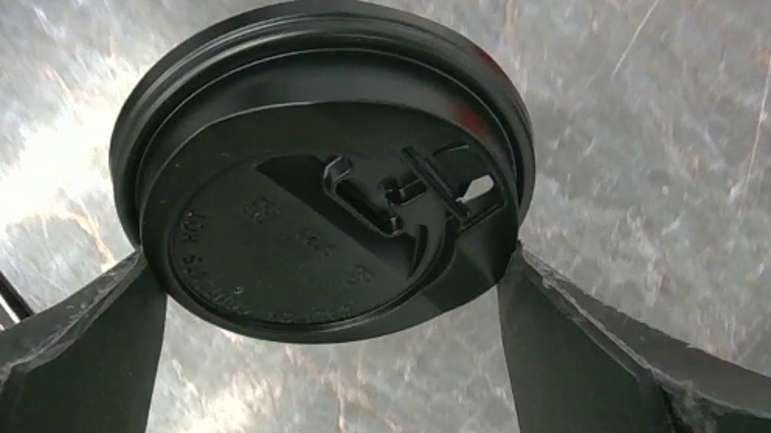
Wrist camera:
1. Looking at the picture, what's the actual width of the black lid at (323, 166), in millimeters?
~84 millimeters
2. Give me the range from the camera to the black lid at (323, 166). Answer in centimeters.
~12.3 centimeters
